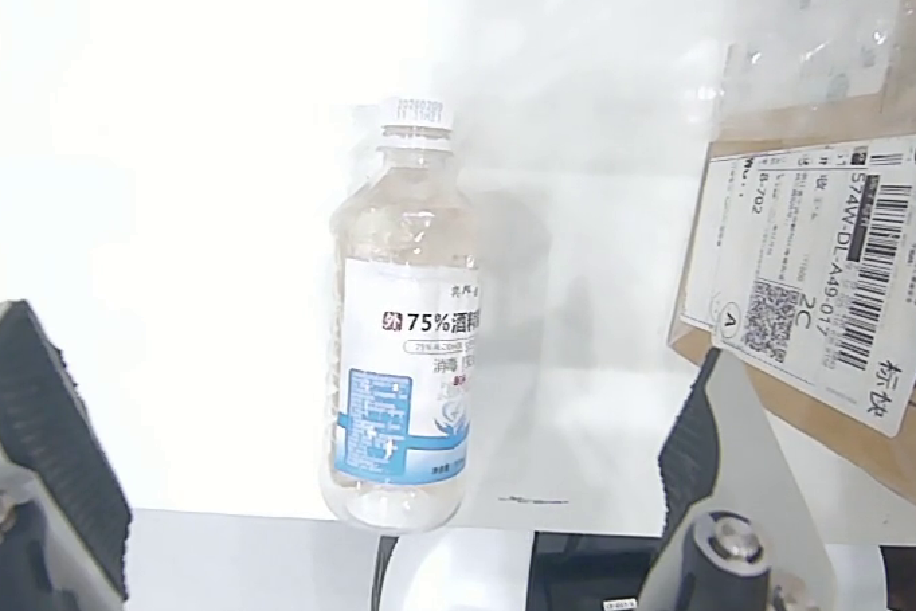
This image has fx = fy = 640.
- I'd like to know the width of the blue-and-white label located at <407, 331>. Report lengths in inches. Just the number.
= 2.0
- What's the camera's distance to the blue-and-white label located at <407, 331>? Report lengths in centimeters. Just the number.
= 24.6
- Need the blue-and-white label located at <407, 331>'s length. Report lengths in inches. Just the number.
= 3.4
